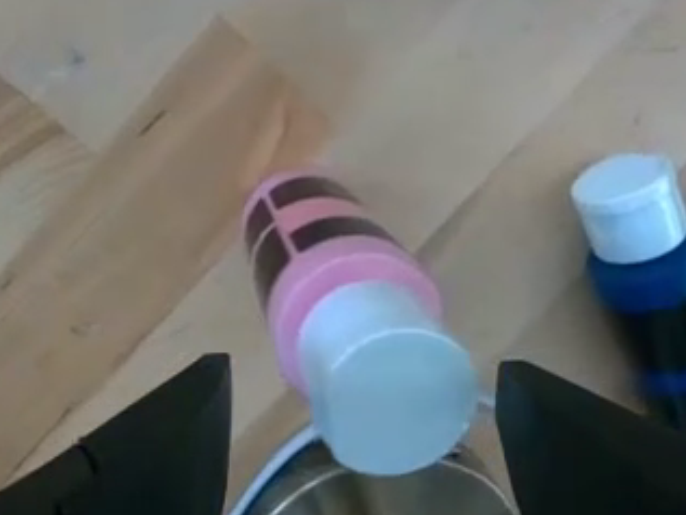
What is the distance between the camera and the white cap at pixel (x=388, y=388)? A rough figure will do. about 11 cm
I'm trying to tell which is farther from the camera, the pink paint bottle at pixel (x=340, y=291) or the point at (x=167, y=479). the pink paint bottle at pixel (x=340, y=291)
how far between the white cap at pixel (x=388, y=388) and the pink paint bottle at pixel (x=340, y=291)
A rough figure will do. about 2 cm
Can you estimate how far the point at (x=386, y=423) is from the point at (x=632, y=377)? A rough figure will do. about 16 cm
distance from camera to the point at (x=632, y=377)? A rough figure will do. about 25 cm
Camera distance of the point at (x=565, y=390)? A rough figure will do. about 9 cm
